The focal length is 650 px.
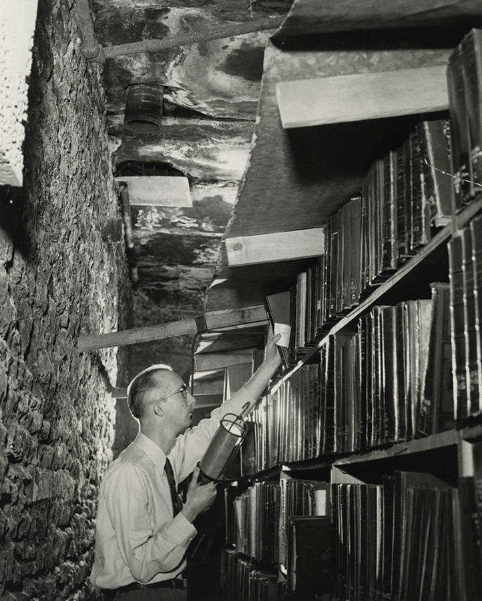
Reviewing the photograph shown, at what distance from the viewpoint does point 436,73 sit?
155cm

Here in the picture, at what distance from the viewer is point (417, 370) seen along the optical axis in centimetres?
150

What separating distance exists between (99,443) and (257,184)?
2768mm

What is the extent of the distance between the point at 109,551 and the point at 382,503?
126 cm

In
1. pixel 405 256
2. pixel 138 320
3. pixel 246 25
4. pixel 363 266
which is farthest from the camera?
pixel 138 320

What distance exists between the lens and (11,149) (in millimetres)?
1604

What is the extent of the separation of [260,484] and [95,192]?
1908mm

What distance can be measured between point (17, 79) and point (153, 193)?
3.31 meters

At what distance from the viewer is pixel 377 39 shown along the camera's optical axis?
60.6 inches

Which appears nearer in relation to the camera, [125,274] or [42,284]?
[42,284]

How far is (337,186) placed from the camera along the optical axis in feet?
7.11

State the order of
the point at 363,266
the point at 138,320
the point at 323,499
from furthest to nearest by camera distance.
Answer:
the point at 138,320 > the point at 323,499 > the point at 363,266

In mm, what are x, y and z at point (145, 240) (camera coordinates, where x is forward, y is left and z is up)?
(5938, 874, 545)

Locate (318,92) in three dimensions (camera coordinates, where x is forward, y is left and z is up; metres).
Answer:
(1.54, -0.18, 0.49)

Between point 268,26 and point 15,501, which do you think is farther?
point 268,26

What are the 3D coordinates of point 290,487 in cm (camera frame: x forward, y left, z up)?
(283, -21, -81)

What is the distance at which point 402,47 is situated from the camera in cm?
156

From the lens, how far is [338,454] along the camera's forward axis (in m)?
2.21

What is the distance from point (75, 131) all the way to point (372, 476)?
2117mm

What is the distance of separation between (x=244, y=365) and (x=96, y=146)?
1.85 meters

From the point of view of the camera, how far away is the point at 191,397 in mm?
3092

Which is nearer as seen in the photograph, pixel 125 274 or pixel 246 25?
pixel 246 25

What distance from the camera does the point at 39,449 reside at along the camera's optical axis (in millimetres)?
2445
